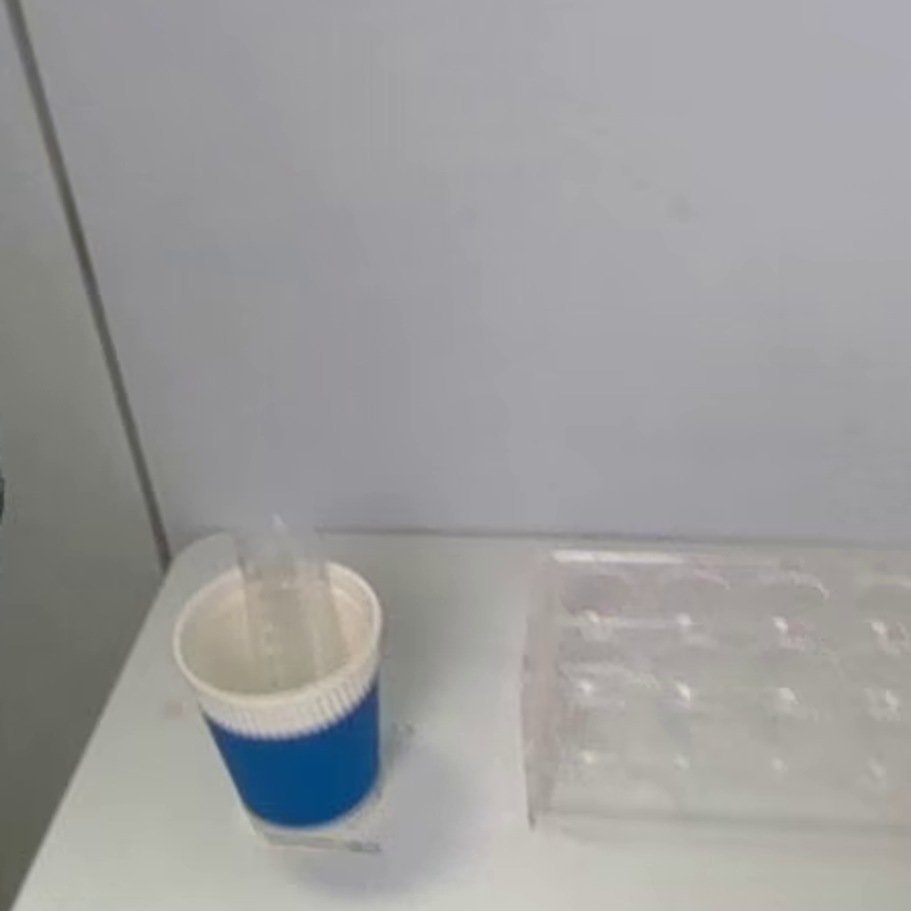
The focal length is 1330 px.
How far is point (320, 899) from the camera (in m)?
0.524
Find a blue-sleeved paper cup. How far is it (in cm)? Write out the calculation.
Pixel: (295, 735)
Endpoints: (197, 696), (377, 696)
Apparent span = 377 - 197 = 180 px
Real span ~ 6.8 cm
Depth = focal length * real span / apparent span = 1330 * 6.8 / 180 = 50.2 cm
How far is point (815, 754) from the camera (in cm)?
53.4
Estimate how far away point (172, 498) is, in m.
0.732
